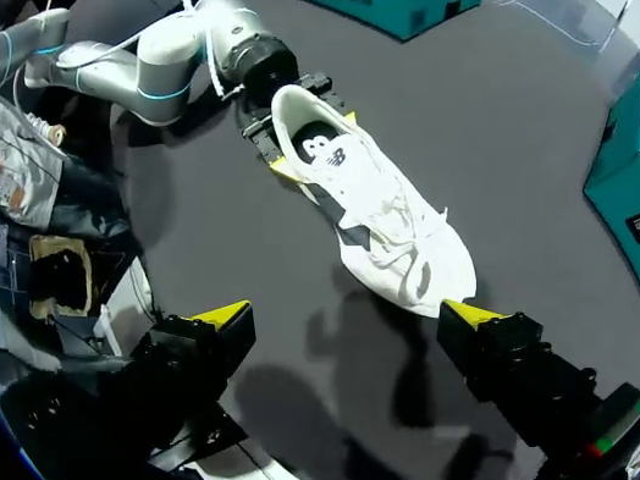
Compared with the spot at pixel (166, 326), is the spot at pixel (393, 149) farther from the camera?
yep
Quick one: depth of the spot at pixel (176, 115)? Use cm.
about 35.5 centimetres
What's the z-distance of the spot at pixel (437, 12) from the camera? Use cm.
about 30.3 centimetres
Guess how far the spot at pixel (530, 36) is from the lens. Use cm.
about 27.8 centimetres
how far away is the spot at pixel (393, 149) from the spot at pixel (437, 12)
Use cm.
about 32.2 centimetres
